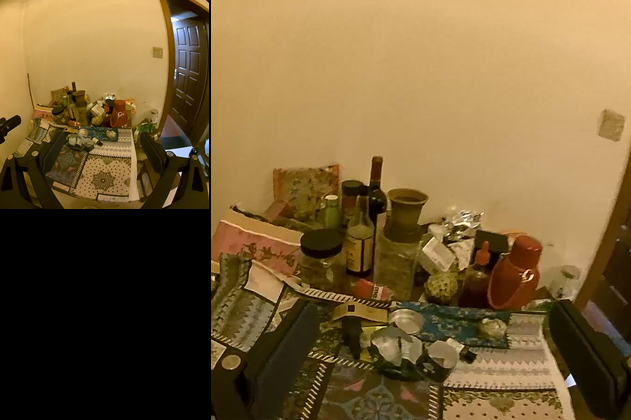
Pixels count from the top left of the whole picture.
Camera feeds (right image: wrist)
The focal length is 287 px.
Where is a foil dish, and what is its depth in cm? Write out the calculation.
Pixel: (406, 321)
Edges: (391, 312), (423, 328)
Apparent size = √((423 - 391)² + (328 - 312)²) = 36 px
Physical size ≈ 7.1 cm
Distance from the camera = focal length × physical size / apparent size = 287 × 7.1 / 36 = 56.6 cm
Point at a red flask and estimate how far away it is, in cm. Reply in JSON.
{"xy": [515, 272], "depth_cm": 55.1}
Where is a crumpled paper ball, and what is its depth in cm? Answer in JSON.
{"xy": [492, 326], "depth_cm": 53.7}
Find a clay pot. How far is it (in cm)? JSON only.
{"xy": [406, 207], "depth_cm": 55.6}
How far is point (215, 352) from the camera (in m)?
0.373
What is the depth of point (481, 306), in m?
0.613
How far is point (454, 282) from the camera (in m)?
0.642
